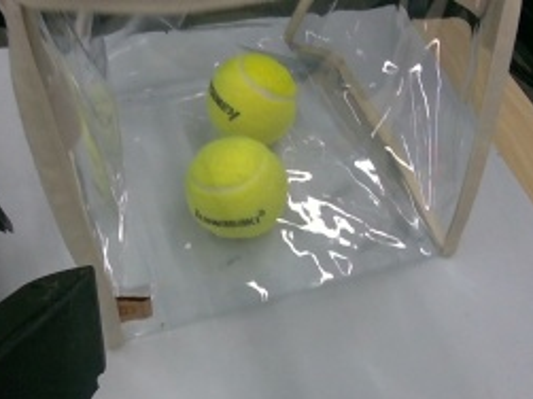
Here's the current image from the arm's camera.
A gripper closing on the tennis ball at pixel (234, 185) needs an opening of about 6.4 cm.
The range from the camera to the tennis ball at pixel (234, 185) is 27.6 cm.
